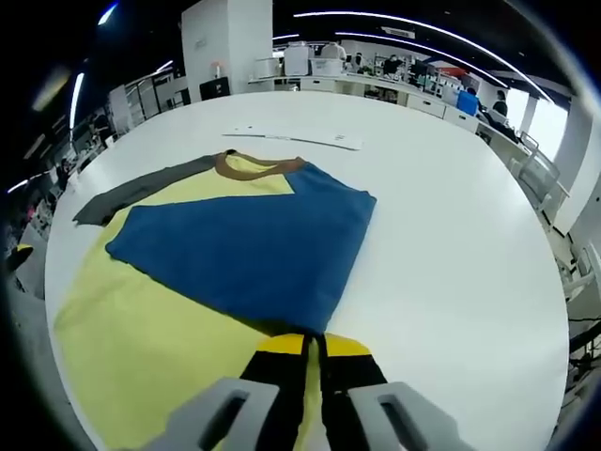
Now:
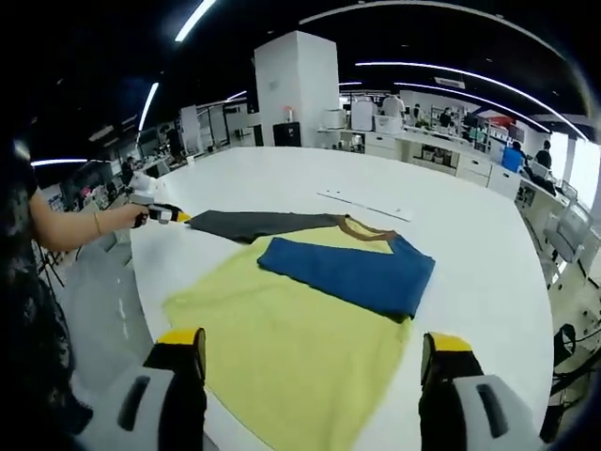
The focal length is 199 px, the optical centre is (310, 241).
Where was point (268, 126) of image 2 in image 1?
[194, 87]
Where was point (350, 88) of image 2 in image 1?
[286, 41]
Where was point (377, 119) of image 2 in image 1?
[313, 63]
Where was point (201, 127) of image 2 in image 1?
[131, 106]
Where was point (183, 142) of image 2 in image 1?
[114, 126]
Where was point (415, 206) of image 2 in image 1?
[363, 132]
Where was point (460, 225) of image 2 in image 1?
[432, 155]
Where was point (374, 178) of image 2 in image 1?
[303, 109]
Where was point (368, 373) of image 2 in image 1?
out of view
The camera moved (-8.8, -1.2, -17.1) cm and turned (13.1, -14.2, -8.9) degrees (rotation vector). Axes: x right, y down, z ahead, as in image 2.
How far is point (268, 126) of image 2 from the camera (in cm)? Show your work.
Same point in image 1: (194, 87)
Lens distortion: too large to triangulate
Estimated depth ~ 279.4 cm
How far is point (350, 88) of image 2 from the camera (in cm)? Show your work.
Same point in image 1: (286, 41)
Lens distortion: too large to triangulate
Estimated depth ~ 527.8 cm
